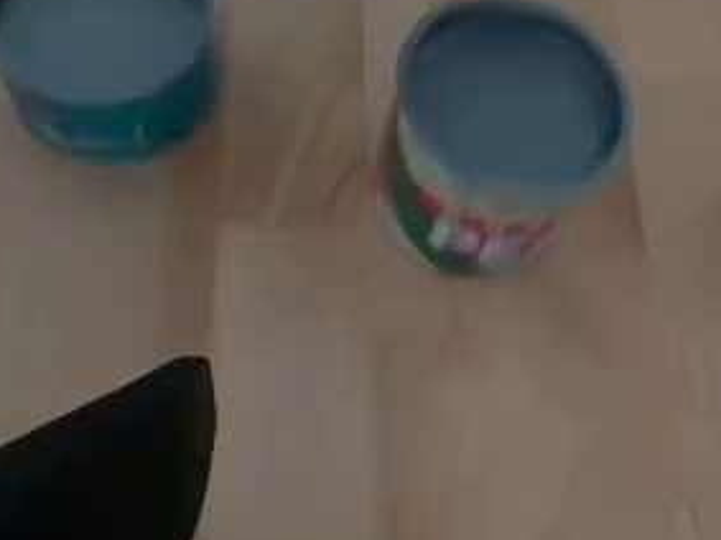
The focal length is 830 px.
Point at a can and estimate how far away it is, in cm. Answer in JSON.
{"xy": [508, 128], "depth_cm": 21.9}
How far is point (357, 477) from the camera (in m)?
0.226
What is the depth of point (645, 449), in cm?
24.7
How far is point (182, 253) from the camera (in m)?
0.241
